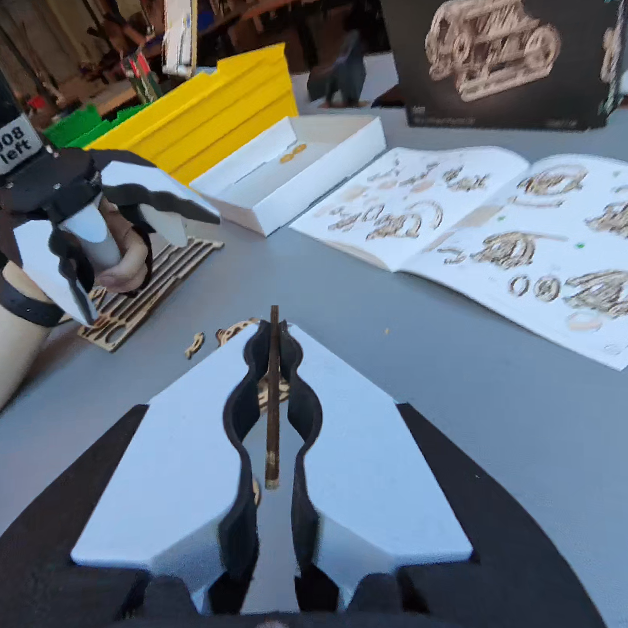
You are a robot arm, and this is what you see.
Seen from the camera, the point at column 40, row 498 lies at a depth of 6.6 cm.
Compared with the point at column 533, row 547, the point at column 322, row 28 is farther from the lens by 326.1 cm.
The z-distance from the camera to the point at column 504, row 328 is 24.1 cm.
